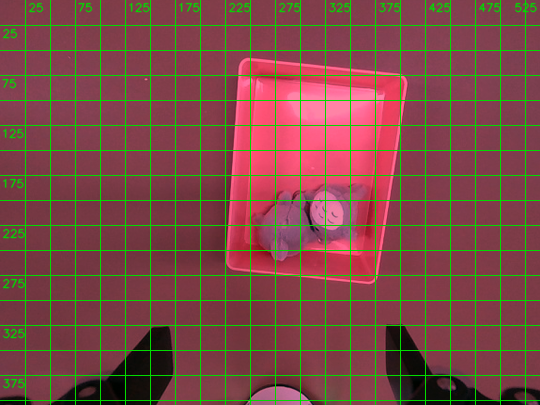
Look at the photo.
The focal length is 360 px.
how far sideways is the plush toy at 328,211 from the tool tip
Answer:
5.6 centimetres right
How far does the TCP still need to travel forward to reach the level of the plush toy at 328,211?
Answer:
42.3 centimetres
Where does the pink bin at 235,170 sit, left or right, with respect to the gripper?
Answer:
left
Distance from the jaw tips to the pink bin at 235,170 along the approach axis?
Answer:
40.8 centimetres
